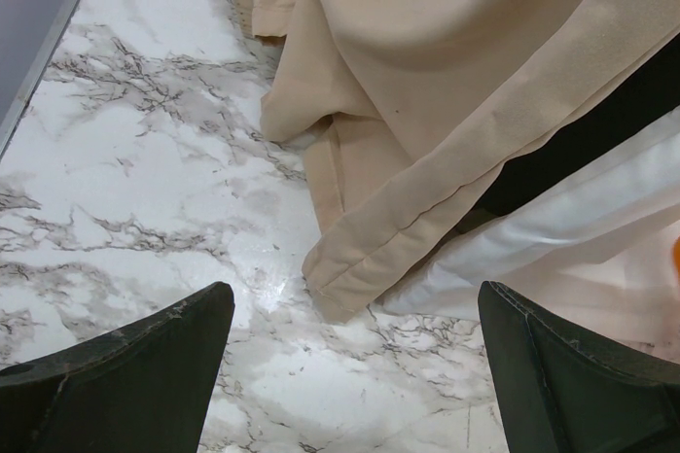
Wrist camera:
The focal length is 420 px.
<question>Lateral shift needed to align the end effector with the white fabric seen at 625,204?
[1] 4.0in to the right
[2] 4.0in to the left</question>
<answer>1</answer>
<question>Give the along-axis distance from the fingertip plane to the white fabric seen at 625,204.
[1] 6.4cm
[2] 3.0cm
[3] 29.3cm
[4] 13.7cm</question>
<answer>2</answer>
